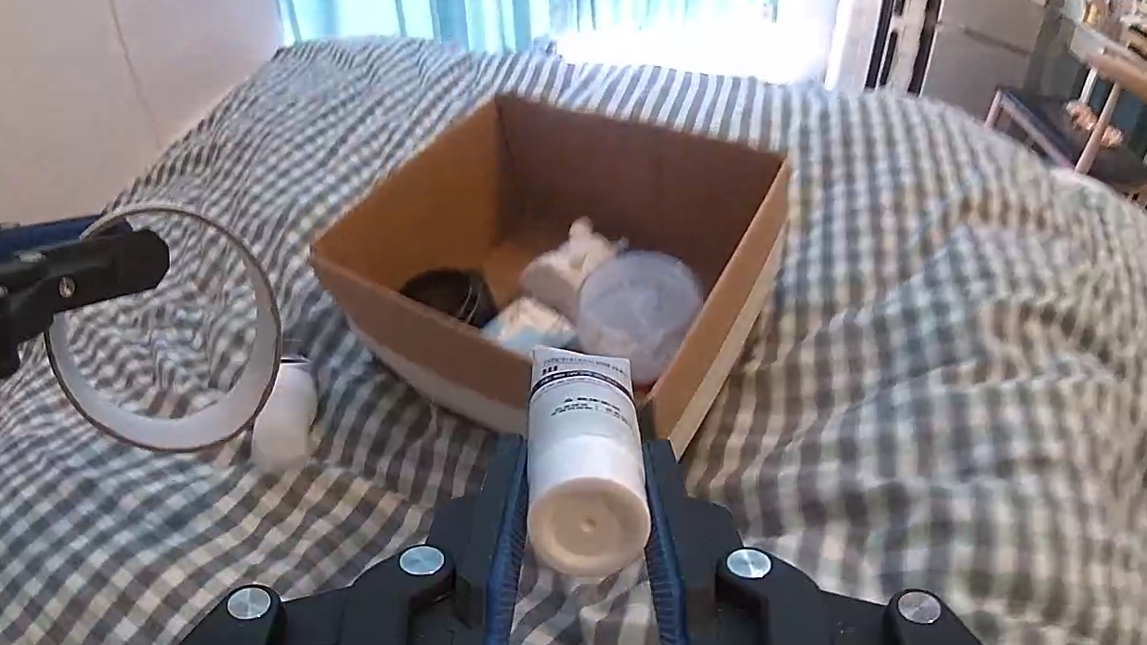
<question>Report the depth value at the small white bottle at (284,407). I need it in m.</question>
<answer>0.315</answer>
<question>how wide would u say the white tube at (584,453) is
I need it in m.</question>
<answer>0.022</answer>
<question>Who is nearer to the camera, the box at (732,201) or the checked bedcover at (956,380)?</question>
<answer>checked bedcover</answer>
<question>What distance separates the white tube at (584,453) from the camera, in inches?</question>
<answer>3.9</answer>
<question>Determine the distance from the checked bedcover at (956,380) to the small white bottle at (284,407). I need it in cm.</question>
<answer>37.7</answer>
